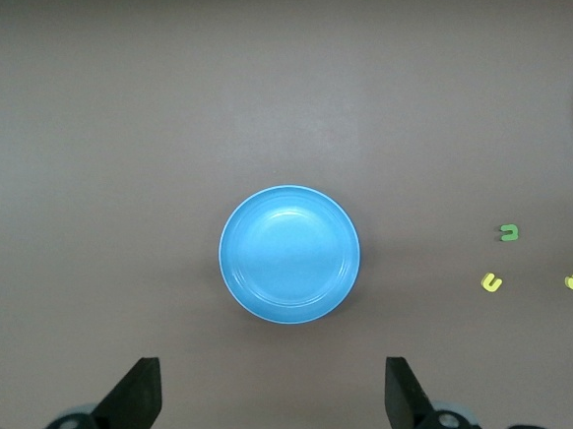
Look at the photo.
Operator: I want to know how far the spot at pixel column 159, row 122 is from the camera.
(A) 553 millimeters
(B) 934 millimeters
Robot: A
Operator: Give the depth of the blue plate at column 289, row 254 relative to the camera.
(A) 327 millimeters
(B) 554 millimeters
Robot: B
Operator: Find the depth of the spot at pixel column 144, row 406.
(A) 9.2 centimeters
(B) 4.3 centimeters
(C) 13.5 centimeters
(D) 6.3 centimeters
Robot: C
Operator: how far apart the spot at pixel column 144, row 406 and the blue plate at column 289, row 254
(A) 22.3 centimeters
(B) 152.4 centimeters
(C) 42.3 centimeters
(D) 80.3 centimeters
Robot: C
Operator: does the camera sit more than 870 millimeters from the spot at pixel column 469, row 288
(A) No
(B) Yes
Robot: A
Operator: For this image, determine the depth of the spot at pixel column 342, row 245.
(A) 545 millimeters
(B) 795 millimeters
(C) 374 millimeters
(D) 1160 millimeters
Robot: A
